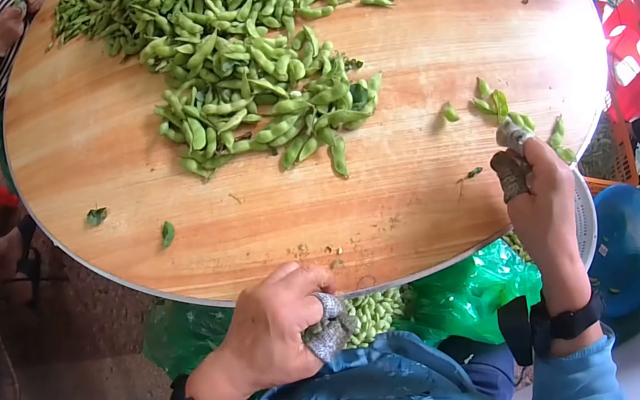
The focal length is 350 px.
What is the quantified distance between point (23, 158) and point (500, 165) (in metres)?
0.642

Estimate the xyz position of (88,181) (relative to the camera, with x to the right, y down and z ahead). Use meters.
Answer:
(-0.293, -0.026, 0.378)

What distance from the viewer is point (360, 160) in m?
0.348

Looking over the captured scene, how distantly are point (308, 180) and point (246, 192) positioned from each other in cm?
6.3

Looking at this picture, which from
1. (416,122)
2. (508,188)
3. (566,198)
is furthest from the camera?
(416,122)

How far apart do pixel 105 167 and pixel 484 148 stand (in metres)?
0.446

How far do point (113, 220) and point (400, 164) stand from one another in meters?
0.322

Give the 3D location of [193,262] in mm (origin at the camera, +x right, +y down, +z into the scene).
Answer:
(-127, 63, 334)

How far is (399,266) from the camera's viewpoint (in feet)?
1.031

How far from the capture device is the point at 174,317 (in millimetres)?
516

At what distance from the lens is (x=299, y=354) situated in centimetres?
24.5

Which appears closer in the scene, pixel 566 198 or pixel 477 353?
pixel 566 198

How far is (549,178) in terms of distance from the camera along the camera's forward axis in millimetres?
232

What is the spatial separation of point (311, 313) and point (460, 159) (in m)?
0.215

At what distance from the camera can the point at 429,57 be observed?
379mm

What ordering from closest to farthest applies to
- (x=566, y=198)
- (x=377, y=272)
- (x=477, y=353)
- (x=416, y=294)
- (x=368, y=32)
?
(x=566, y=198), (x=377, y=272), (x=368, y=32), (x=477, y=353), (x=416, y=294)

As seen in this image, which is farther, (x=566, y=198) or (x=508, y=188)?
(x=508, y=188)

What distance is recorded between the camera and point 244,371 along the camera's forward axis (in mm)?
238

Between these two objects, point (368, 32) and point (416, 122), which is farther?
point (368, 32)

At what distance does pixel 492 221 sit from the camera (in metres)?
0.318

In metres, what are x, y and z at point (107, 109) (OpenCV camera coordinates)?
(-0.294, -0.129, 0.414)

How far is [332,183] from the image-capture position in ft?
1.127

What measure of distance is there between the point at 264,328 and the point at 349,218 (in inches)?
5.39
